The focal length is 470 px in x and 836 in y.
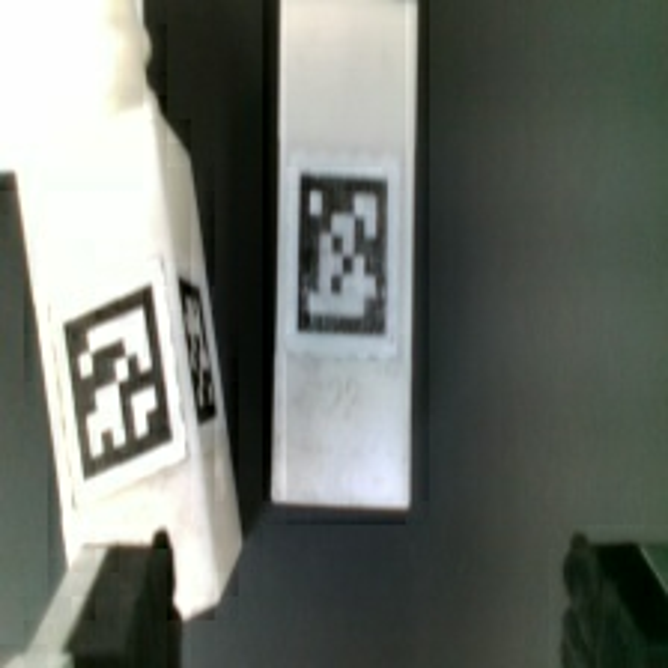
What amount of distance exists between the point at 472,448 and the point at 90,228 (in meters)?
0.104

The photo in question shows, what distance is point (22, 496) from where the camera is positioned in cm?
13.1

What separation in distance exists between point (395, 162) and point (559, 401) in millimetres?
69

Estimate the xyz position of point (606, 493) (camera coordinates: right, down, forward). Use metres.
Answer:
(0.078, 0.027, 0.138)

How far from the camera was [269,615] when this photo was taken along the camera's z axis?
0.436 ft

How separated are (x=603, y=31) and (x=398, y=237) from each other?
0.263 ft

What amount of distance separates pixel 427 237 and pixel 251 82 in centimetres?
5.6

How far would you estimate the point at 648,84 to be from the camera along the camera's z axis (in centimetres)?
13.9

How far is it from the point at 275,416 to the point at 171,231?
0.111 feet

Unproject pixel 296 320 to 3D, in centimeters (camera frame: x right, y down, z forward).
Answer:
(-0.9, -0.1, 10.5)

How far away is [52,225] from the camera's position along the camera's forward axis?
104 millimetres

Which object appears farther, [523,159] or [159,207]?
[523,159]

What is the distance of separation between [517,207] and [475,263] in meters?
0.015

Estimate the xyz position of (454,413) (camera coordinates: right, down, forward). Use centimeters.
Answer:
(3.4, 1.4, 13.7)

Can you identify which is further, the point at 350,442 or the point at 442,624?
the point at 442,624

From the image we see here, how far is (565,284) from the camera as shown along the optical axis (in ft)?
0.455

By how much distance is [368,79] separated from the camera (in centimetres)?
10.8

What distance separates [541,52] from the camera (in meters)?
0.137

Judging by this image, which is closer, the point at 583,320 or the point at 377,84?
the point at 377,84

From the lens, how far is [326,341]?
0.105 m

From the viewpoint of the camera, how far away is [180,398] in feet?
0.342
